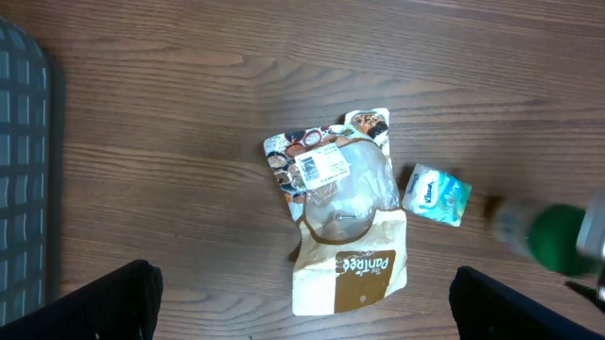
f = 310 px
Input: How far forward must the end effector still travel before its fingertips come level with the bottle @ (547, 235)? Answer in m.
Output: 0.155m
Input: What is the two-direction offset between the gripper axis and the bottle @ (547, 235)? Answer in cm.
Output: 22.6cm right and 10.5cm down
